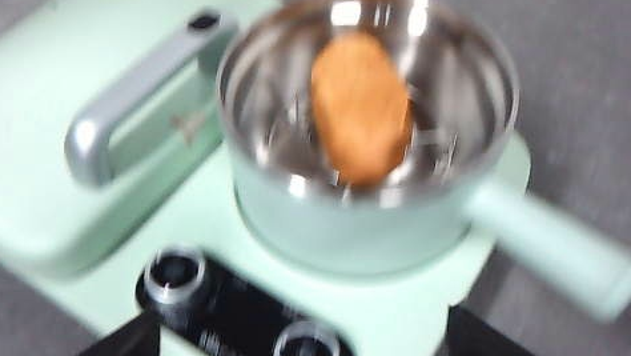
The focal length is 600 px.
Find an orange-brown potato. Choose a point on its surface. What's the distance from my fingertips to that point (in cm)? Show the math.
Where the fingertips would meet: pixel (305, 327), depth: about 12.3 cm
Orange-brown potato: pixel (360, 95), depth: about 31.2 cm
Ahead = object depth - fingertip depth = 31.2 - 12.3 = 18.9 cm
Right of the fingertips: about 3.0 cm
Down from the fingertips: about -7.5 cm
Straight-line distance = sqrt(ahead^2 + right^2 + down^2) = sqrt(18.9^2 + 3.0^2 + (-7.5)^2) = 20.6 cm
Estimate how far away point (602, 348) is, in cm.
37.4
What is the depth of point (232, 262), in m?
0.35
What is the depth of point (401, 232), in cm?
29.8
